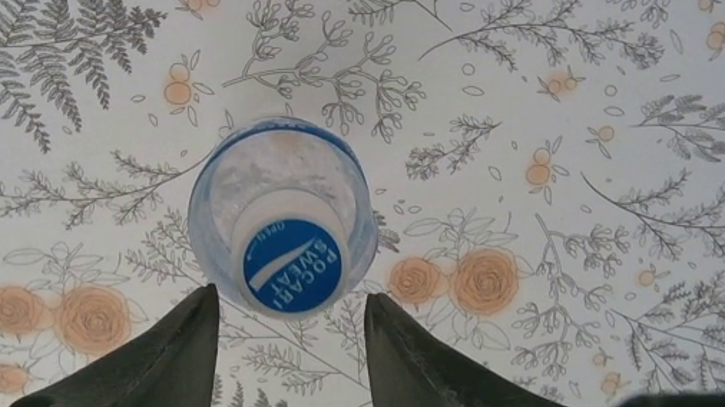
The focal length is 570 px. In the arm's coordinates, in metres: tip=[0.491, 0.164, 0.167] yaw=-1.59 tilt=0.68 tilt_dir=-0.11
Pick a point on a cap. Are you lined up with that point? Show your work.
Cap: at (290, 252)
Spot straight below the gripper: (291, 300)
Offset right in the image ≈ 0.000 m
Offset up in the image ≈ 0.015 m
Image right, in the arm's axes = (cos(yaw), sin(yaw)) = (cos(-1.59), sin(-1.59)) = (-0.019, -1.000)
Image up, in the arm's axes = (-sin(yaw), cos(yaw)) = (1.000, -0.019)
Move = offset right × image right + offset up × image up = 0.000 × (-0.019, -1.000) + 0.015 × (1.000, -0.019) = (0.015, 0.000) m
Target = tip + move = (0.491, 0.164) + (0.015, 0.000) = (0.506, 0.164) m
Length of the move = √(0.015² + 0.000²) = 0.015 m
Lined up (within 0.02 m)? 0.015 < 0.02, so yes
